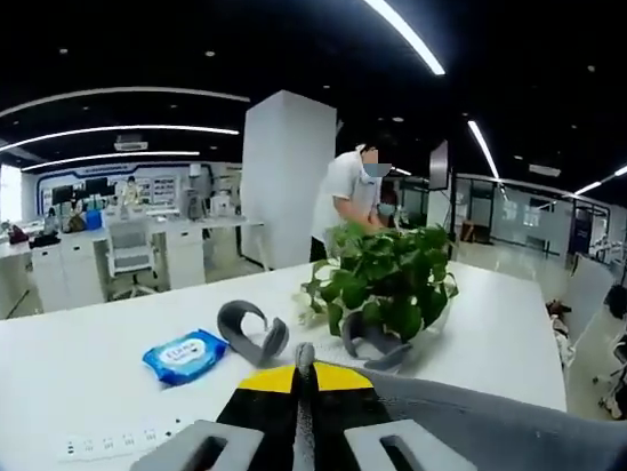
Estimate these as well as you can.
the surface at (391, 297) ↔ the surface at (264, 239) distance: 298 centimeters
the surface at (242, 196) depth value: 381 centimeters
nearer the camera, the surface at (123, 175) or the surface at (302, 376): the surface at (302, 376)
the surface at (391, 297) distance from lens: 49 centimeters
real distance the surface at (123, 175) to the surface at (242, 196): 367 centimeters
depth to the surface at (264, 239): 335 centimeters
